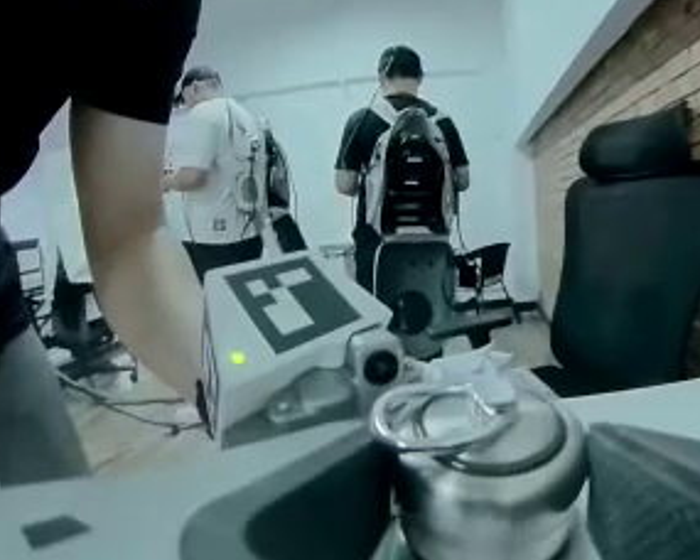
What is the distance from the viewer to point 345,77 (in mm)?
3118

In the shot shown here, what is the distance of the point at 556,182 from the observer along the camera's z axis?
1.932m

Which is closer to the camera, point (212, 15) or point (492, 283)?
point (492, 283)

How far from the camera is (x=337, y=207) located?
10.985ft

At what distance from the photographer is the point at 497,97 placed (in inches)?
110.61

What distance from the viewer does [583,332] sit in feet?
2.628

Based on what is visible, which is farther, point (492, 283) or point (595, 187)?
point (492, 283)

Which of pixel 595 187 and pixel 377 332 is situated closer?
pixel 377 332

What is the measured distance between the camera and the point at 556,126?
1776 mm

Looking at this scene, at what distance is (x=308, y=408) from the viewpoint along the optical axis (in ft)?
0.547

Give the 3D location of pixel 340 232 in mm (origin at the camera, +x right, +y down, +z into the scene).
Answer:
(-95, -424, 3376)

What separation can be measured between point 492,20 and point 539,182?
167.6cm

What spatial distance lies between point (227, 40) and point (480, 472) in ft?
13.755

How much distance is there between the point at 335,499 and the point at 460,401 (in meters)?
0.044

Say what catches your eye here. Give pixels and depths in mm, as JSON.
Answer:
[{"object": "lid", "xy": [475, 482], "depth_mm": 86}]

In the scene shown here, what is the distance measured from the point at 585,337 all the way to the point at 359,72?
10.159 feet

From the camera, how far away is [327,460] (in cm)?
9.4

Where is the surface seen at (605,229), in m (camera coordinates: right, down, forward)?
(0.622, -0.119, 0.757)
